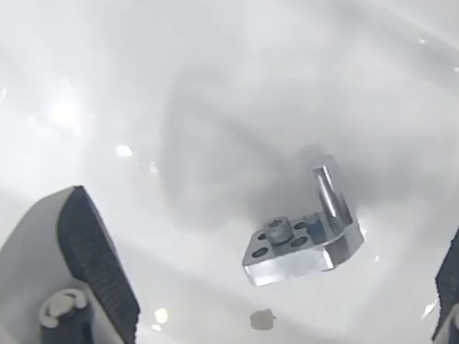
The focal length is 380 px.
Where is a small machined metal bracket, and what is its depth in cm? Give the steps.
Location: (299, 246)
Edges: (267, 284), (345, 198)
Size in pixels = √((345 − 267)² + (284 − 198)²) = 116 px
Real size ≈ 4.4 cm
Depth = focal length × real size ÷ size in pixels = 380 × 4.4 ÷ 116 = 14.4 cm
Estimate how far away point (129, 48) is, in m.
0.128
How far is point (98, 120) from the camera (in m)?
0.142
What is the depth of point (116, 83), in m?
0.135
